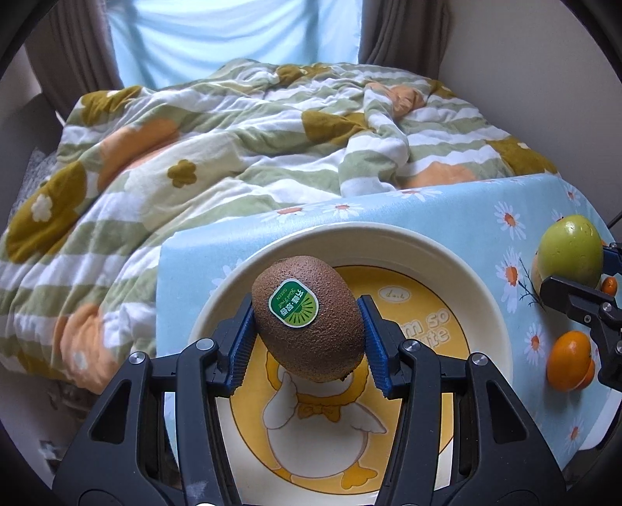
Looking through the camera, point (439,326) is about 142 millimeters away.
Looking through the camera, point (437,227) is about 197 millimeters away.
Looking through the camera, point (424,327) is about 143 millimeters away.
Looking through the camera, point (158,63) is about 804 millimeters away.
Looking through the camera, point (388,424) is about 109 millimeters away.
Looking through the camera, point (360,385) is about 124 millimeters away.
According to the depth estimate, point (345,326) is 92 millimeters from the camera.
